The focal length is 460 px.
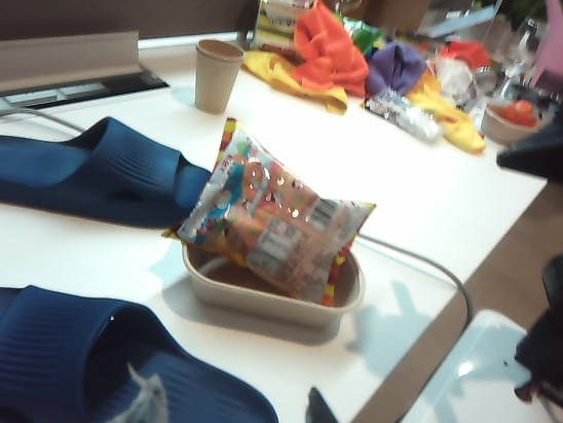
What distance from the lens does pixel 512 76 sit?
1272 mm

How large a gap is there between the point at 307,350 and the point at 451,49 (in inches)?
40.05

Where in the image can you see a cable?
(461, 289)

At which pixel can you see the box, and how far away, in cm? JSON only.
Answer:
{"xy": [271, 304], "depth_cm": 44.1}

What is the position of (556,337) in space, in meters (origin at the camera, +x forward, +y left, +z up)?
(0.480, -0.282, -0.129)

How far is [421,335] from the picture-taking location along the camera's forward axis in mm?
518

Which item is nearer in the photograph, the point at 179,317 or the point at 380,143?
the point at 179,317

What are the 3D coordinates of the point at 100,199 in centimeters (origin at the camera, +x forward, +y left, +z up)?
(50.1, 19.5, 1.3)

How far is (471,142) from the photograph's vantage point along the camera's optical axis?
94.3 centimetres

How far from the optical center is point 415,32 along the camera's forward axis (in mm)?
1395

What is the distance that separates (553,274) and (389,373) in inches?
7.71

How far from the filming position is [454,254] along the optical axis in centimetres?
65.2

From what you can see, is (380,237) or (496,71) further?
(496,71)

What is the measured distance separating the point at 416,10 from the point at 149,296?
1.262m

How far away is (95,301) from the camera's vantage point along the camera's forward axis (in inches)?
13.80

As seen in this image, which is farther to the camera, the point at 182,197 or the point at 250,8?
the point at 250,8

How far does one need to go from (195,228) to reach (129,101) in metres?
0.382

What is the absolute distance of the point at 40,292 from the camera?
367mm

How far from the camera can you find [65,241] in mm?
481

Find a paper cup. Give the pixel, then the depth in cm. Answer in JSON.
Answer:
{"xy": [217, 73], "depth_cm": 73.3}

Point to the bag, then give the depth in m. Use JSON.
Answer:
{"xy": [277, 221], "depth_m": 0.448}
